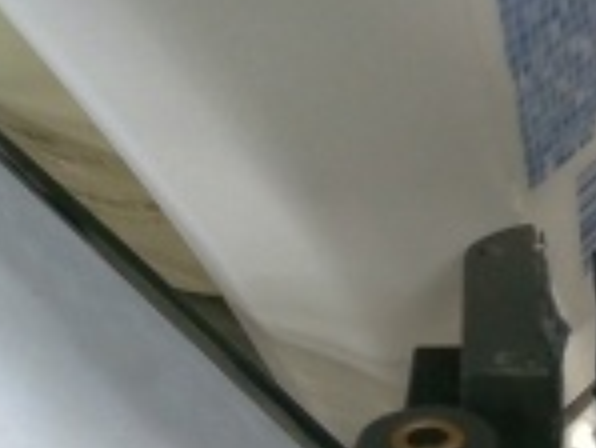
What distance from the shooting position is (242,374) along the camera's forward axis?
0.19 metres

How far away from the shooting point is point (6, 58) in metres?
0.13

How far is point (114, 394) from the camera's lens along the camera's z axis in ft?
0.66

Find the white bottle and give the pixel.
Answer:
(310,10)

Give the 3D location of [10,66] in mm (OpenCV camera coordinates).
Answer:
(-37, -21, 128)

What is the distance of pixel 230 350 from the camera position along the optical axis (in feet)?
0.63

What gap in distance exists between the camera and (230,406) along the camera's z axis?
0.624 feet

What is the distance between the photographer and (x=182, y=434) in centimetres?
19.1

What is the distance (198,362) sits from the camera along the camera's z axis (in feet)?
0.65

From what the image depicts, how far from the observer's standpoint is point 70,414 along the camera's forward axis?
20.1cm

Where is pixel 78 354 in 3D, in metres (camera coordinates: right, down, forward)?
(-0.047, 0.029, 0.208)
